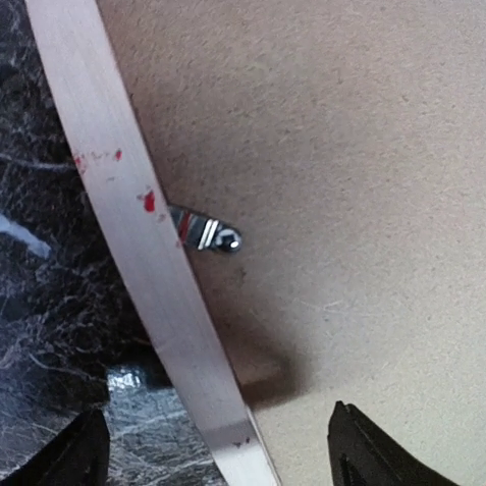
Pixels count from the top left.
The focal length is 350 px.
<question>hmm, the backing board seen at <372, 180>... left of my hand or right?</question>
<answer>My answer: right.</answer>
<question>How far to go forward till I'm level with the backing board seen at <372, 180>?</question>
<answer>4.5 centimetres ahead.</answer>
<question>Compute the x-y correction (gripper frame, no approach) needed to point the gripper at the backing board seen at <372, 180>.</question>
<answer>Shift 5.1 centimetres to the right and 6.2 centimetres up.</answer>
